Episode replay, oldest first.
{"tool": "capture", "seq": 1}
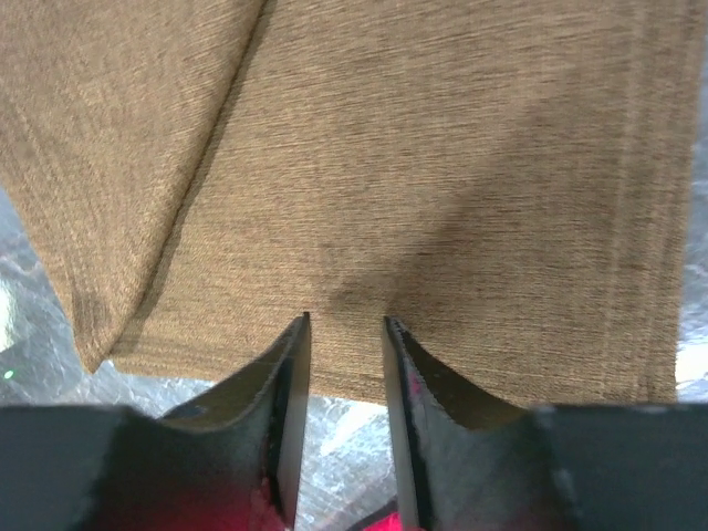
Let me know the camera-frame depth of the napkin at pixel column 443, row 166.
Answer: 12.3 cm.
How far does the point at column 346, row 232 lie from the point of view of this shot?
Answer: 14.5 cm.
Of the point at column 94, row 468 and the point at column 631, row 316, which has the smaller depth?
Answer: The point at column 94, row 468.
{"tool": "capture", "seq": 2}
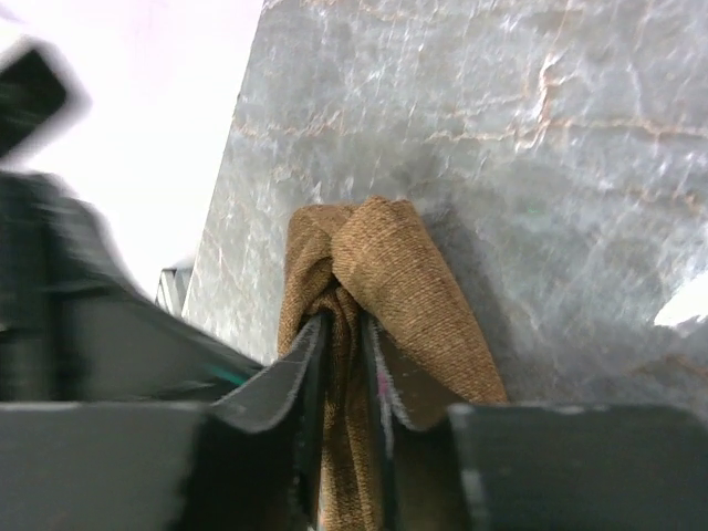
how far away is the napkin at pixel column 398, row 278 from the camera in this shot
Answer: 11.9 cm.
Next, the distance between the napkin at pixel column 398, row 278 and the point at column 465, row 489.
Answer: 8.7 cm.
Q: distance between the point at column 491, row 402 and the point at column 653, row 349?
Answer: 3.9 cm.
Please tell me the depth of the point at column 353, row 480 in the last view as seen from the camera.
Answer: 13.0 cm.
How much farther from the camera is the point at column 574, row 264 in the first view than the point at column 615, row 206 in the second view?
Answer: 2.6 cm.
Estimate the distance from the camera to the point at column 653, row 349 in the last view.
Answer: 8.8 cm.
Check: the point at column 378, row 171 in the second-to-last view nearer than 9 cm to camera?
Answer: No.
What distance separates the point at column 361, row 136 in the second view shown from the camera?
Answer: 17.0 cm.
